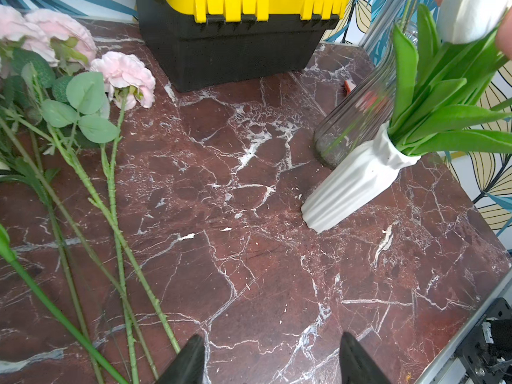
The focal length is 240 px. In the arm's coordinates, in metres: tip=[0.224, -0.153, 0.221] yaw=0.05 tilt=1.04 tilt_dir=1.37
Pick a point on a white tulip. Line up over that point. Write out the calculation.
White tulip: at (468, 18)
Where the gripper would land: (198, 348)
Gap right in the picture ≈ 0.092 m
Gap up in the picture ≈ 0.155 m
Picture right, in the arm's axes = (cos(yaw), sin(yaw)) = (cos(0.05), sin(0.05)) = (0.999, 0.050)
Picture up, in the arm's axes = (-sin(yaw), cos(yaw)) = (-0.050, 0.999)
Move = gap right × picture right + gap up × picture up = 0.092 × (0.999, 0.050) + 0.155 × (-0.050, 0.999) = (0.084, 0.159) m
Target = tip + move = (0.224, -0.153) + (0.084, 0.159) = (0.308, 0.006) m
Length of the move = √(0.084² + 0.159²) = 0.180 m
Lined up to begin with (within 0.02 m)? 0.180 ≥ 0.02, so no
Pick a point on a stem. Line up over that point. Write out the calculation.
Stem: at (48, 187)
Where the gripper would land: (198, 348)
Gap right in the picture ≈ -0.172 m
Gap up in the picture ≈ 0.133 m
Picture right, in the arm's axes = (cos(yaw), sin(yaw)) = (cos(0.05), sin(0.05)) = (0.999, 0.050)
Picture up, in the arm's axes = (-sin(yaw), cos(yaw)) = (-0.050, 0.999)
Move = gap right × picture right + gap up × picture up = -0.172 × (0.999, 0.050) + 0.133 × (-0.050, 0.999) = (-0.178, 0.124) m
Target = tip + move = (0.224, -0.153) + (-0.178, 0.124) = (0.046, -0.029) m
Length of the move = √((-0.178)² + 0.124²) = 0.217 m
Lined up to begin with (within 0.02 m)? 0.217 ≥ 0.02, so no
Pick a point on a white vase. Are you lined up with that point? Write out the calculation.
White vase: at (366, 174)
Where the gripper would land: (198, 348)
Gap right in the picture ≈ 0.144 m
Gap up in the picture ≈ 0.162 m
Picture right, in the arm's axes = (cos(yaw), sin(yaw)) = (cos(0.05), sin(0.05)) = (0.999, 0.050)
Picture up, in the arm's axes = (-sin(yaw), cos(yaw)) = (-0.050, 0.999)
Move = gap right × picture right + gap up × picture up = 0.144 × (0.999, 0.050) + 0.162 × (-0.050, 0.999) = (0.136, 0.169) m
Target = tip + move = (0.224, -0.153) + (0.136, 0.169) = (0.360, 0.016) m
Length of the move = √(0.136² + 0.169²) = 0.217 m
Lined up (within 0.02 m)? 0.217 ≥ 0.02, so no
